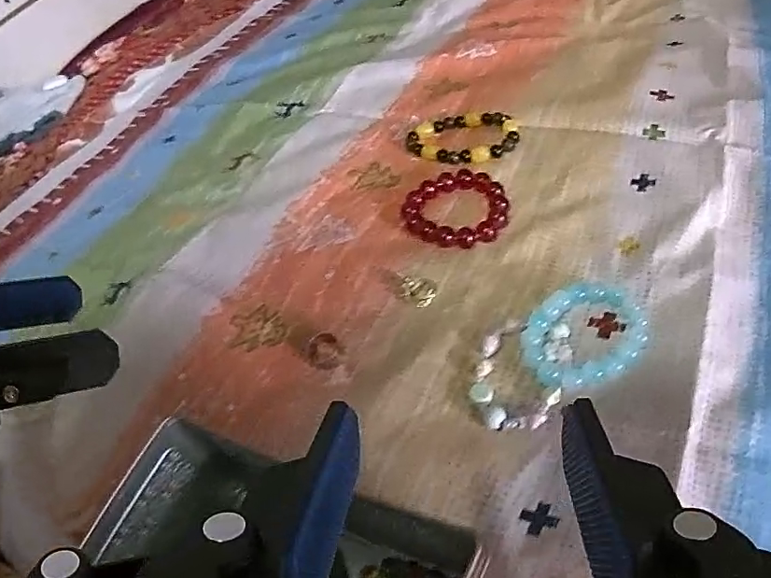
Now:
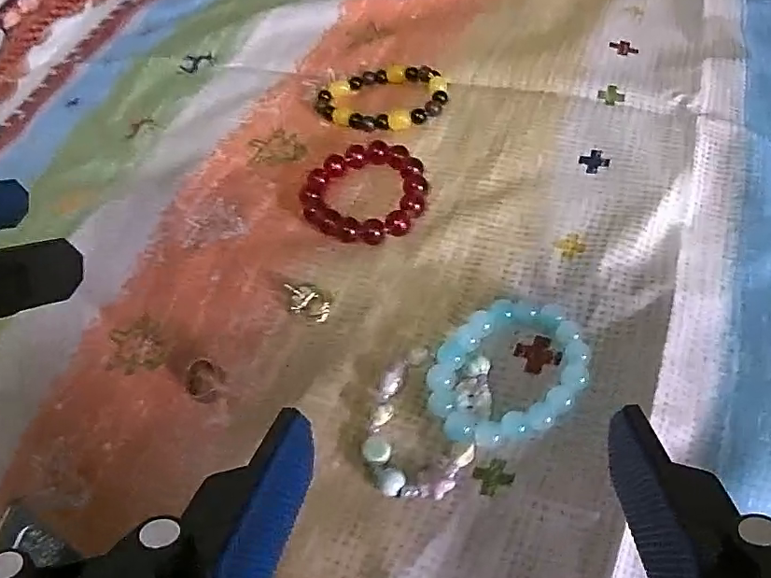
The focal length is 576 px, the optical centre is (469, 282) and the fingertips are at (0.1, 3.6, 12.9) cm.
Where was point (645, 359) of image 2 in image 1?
[692, 323]
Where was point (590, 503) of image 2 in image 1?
[657, 425]
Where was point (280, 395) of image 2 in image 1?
[393, 360]
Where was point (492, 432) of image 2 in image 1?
[575, 377]
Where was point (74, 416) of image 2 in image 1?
[197, 385]
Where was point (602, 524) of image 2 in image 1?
[667, 440]
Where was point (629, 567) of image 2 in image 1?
[691, 475]
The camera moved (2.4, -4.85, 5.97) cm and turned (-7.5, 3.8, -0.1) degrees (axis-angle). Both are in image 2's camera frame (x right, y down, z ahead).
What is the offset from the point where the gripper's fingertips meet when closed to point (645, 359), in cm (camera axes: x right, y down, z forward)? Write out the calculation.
Same point in image 1: (692, 323)
Lens distortion: small
Corrected for the turn = (692, 323) rotated by (7.5, -3.8, 0.1) degrees = (649, 248)
Shift in y = 248 − 359 = -111 px
Pixels from centre = 248 − 282 = -34 px
Depth = (focal length × move down − pixels from centre × move ahead) ÷ shift = (576 × (-4.85) − (-34) × 5.97) ÷ (-111) = (-2793.6 − (-202.98)) ÷ (-111) = -2590.62 ÷ (-111) = 23.3 cm
Right of the camera ≈ 7.4 cm
Down from the camera ≈ 3.2 cm
From the fingertips = (right, down, depth) − fingertips = (7.4, 3.2, 23.3) − (0.1, 3.6, 12.9) = (7.3, -0.4, 10.4) cm
Between the fingers? no
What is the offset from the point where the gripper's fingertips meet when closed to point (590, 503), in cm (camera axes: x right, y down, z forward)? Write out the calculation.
Same point in image 1: (657, 425)
Lens distortion: significant, but it mostly cancels in the depth
Corrected for the turn = (657, 425) rotated by (7.5, -3.8, 0.1) degrees = (612, 345)
Shift in y = 345 − 503 = -158 px
Pixels from centre = 345 − 282 = 63 px
Depth = (focal length × move down − pixels from centre × move ahead) ÷ shift = (576 × (-4.85) − 63 × 5.97) ÷ (-158) = (-2793.6 − 376.11) ÷ (-158) = -3169.71 ÷ (-158) = 20.1 cm
Right of the camera ≈ 4.5 cm
Down from the camera ≈ 8.3 cm
From the fingertips = (right, down, depth) − fingertips = (4.5, 8.3, 20.1) − (0.1, 3.6, 12.9) = (4.4, 4.7, 7.2) cm
Between the fingers? no
